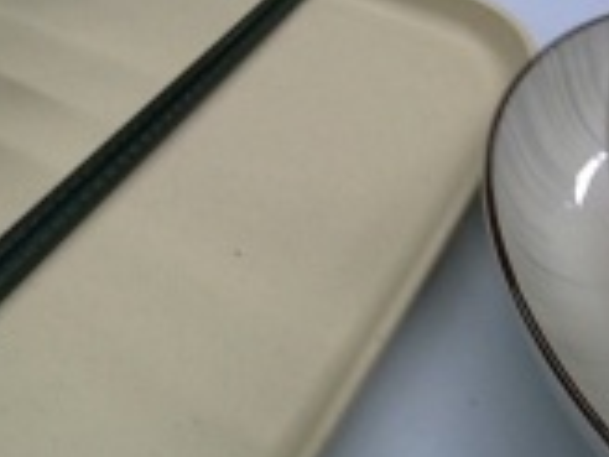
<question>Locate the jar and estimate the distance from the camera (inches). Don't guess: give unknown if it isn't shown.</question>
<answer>unknown</answer>
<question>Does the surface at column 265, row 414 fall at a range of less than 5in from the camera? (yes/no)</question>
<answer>No</answer>
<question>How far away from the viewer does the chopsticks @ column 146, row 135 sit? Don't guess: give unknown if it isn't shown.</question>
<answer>Roughly 8.1in</answer>
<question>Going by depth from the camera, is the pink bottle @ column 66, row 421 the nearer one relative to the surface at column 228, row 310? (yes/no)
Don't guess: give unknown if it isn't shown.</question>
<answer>unknown</answer>
